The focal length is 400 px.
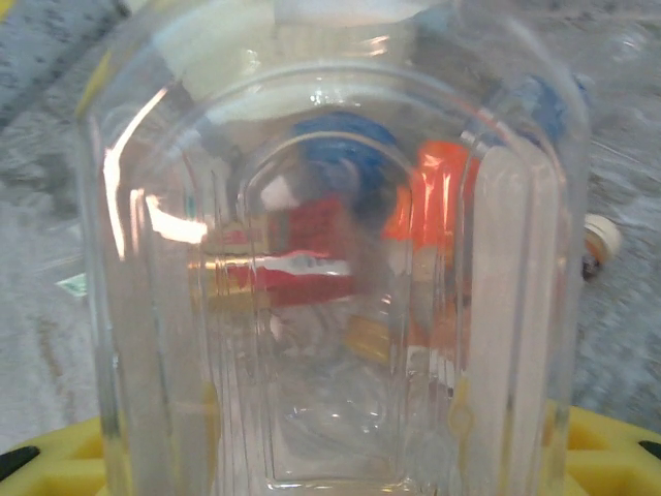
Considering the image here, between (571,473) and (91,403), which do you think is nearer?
(571,473)

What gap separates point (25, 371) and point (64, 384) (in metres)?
0.047

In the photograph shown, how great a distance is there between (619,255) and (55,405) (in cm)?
43.2

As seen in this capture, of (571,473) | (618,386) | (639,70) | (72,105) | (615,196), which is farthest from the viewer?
(72,105)

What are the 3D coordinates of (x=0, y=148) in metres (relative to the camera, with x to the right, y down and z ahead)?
(-0.443, -0.134, 0.534)

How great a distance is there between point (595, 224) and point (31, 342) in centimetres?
45.3

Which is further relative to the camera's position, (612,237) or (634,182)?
(634,182)

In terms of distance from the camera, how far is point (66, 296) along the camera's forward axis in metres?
0.368

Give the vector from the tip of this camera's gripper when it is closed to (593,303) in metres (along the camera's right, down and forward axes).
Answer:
(0.172, 0.001, 0.170)

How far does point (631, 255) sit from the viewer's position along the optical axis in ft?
0.900

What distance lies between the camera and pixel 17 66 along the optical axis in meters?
0.609

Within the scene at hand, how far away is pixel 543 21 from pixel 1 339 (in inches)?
24.40

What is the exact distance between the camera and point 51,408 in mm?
310

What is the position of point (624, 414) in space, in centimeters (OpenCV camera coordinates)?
(16.7, 9.5, 22.8)

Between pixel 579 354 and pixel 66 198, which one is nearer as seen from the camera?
pixel 579 354

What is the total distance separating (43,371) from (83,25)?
61.4 centimetres

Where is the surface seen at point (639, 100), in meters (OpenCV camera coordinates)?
(0.264, -0.127, 0.342)

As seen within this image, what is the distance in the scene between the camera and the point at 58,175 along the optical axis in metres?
0.472

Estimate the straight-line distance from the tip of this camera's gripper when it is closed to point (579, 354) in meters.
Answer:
0.221

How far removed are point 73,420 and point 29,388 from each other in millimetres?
59

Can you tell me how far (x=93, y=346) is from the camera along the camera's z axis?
1.082 ft

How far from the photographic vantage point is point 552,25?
419 millimetres

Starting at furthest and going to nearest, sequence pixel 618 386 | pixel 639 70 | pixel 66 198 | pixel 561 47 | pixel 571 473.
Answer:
pixel 66 198, pixel 561 47, pixel 639 70, pixel 618 386, pixel 571 473

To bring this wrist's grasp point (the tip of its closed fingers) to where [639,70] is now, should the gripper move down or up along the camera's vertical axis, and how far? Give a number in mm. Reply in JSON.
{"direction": "up", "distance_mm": 195}

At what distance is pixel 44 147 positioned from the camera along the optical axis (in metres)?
0.511

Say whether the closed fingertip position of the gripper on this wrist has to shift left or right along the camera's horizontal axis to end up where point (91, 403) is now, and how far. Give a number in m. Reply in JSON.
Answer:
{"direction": "left", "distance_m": 0.185}

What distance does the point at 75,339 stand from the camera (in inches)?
13.39
